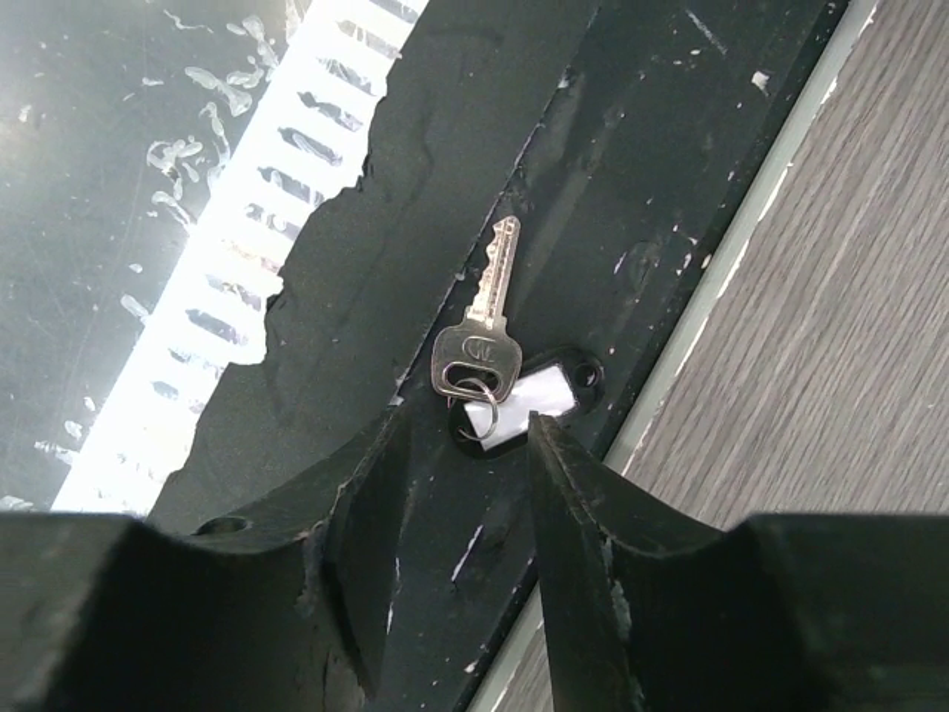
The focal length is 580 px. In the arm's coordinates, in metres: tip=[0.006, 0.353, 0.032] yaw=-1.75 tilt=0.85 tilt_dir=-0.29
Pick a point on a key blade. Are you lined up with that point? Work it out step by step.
Key blade: at (485, 310)
Where the gripper would land if lowered straight down: (459, 417)
Gap right in the image ≈ 0.007 m
Gap up in the image ≈ 0.030 m
Image right, in the arm's axes = (cos(yaw), sin(yaw)) = (cos(-1.75), sin(-1.75)) = (-0.178, -0.984)
Image up, in the arm's axes = (-sin(yaw), cos(yaw)) = (0.984, -0.178)
Move = gap right × image right + gap up × image up = 0.007 × (-0.178, -0.984) + 0.030 × (0.984, -0.178) = (0.028, -0.012) m
Goal = tip + move = (0.006, 0.353) + (0.028, -0.012) = (0.034, 0.341) m
Distance to move = √(0.028² + (-0.012)²) = 0.030 m
Lined up (within 0.02 m)? 0.030 ≥ 0.02, so no
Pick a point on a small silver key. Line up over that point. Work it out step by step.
Small silver key: at (479, 347)
Where the gripper would land if lowered straight down: (459, 417)
Gap right in the image ≈ 0.005 m
Gap up in the image ≈ 0.019 m
Image right, in the arm's axes = (cos(yaw), sin(yaw)) = (cos(-1.75), sin(-1.75)) = (-0.178, -0.984)
Image up, in the arm's axes = (-sin(yaw), cos(yaw)) = (0.984, -0.178)
Move = gap right × image right + gap up × image up = 0.005 × (-0.178, -0.984) + 0.019 × (0.984, -0.178) = (0.018, -0.008) m
Goal = tip + move = (0.006, 0.353) + (0.018, -0.008) = (0.024, 0.345) m
Distance to move = √(0.018² + (-0.008)²) = 0.01970 m
Lined up before moving (within 0.02 m)? 0.01970 < 0.02, so yes
